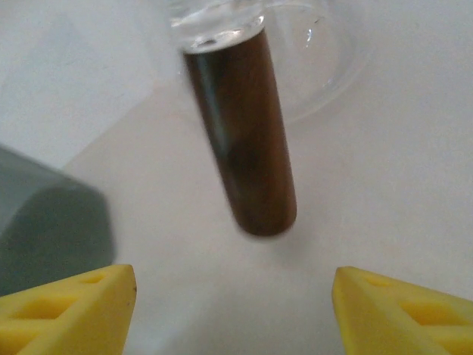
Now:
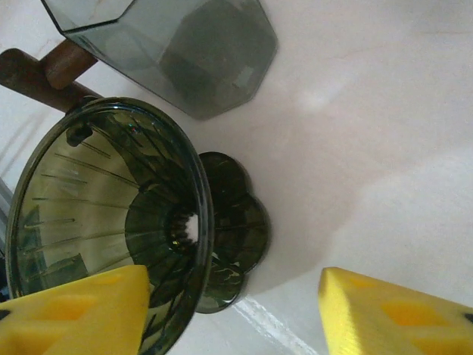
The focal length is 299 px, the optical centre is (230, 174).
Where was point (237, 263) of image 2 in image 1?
out of view
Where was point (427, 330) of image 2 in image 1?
on the gripper
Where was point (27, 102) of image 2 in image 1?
out of view
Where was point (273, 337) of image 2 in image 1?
out of view
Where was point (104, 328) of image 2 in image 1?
on the gripper
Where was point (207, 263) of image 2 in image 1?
moved
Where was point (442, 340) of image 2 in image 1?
on the gripper
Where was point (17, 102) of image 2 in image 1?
out of view
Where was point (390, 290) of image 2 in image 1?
on the gripper
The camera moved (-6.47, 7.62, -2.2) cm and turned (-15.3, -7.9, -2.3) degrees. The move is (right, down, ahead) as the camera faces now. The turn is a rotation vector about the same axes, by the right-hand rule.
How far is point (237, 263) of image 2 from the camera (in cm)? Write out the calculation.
In image 1: out of view, so can't triangulate
Depth ≈ 16.5 cm
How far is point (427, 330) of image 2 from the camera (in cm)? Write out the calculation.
In image 1: it moves with the camera, so can't triangulate
Depth ≈ 5.7 cm
